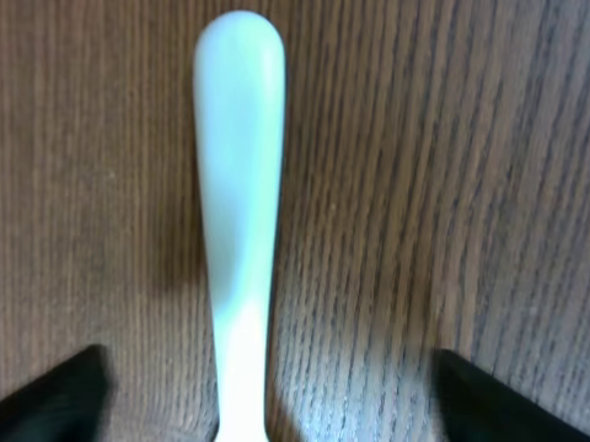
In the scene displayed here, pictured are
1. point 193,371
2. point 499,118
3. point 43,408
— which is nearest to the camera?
point 43,408

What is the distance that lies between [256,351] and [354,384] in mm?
26

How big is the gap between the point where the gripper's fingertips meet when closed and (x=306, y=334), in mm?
13

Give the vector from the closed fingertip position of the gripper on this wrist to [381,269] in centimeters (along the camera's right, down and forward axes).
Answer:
(2.7, -2.3, 0.2)

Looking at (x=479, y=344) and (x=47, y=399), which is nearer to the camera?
(x=47, y=399)

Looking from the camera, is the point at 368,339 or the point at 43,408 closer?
the point at 43,408

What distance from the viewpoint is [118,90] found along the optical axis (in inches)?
4.03

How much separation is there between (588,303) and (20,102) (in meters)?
0.15

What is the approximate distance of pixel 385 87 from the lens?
9.1 cm

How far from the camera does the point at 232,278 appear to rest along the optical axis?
0.10 metres

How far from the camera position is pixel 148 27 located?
98mm

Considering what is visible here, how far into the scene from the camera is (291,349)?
4.10 inches

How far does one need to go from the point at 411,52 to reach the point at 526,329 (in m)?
0.07

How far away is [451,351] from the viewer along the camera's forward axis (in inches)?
3.63

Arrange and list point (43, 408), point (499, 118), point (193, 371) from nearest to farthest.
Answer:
point (43, 408)
point (499, 118)
point (193, 371)

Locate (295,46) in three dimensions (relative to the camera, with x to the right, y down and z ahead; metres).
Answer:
(0.000, -0.041, 0.093)

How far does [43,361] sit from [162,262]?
5.5 cm

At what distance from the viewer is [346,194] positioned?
0.10 metres

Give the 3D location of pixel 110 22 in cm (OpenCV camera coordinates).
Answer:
(-4.8, -5.2, 10.0)

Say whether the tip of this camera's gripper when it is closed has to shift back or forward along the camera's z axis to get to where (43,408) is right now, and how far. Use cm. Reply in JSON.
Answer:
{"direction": "back", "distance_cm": 2.9}

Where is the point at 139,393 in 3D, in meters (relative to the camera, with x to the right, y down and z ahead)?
(-0.046, 0.051, 0.116)

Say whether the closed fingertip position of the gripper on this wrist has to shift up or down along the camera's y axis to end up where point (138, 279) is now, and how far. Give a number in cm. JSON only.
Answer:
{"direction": "up", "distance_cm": 1.8}

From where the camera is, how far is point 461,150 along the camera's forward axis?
90mm

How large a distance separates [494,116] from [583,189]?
24 millimetres

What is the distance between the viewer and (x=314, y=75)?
3.66 inches

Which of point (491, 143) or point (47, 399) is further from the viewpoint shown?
point (491, 143)

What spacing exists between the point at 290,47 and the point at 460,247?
61mm
